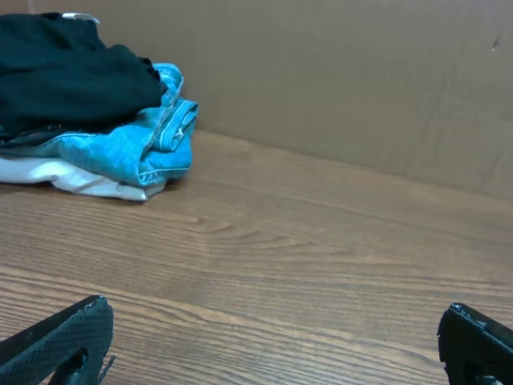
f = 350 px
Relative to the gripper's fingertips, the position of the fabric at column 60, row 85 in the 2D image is higher.
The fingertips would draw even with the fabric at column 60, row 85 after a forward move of 0.291 metres.
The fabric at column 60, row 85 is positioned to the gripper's left.
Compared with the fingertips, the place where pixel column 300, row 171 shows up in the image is higher.
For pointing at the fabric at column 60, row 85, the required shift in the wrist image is up.
